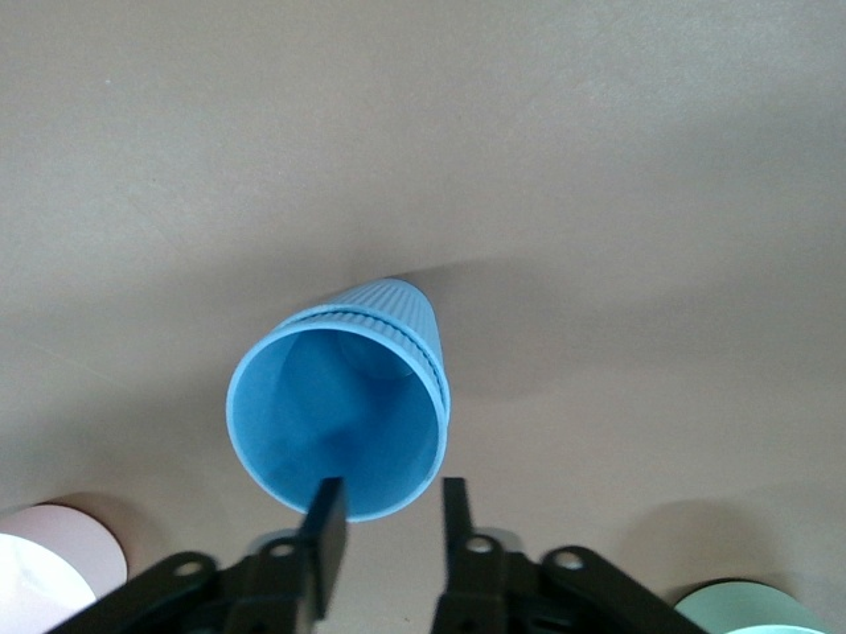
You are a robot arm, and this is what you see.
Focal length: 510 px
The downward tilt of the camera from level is 72°.
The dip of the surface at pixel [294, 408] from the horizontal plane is 86°.
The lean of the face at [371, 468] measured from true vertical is 2°.
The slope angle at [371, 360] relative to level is 5°.
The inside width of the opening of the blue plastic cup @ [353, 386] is 0.07 m.
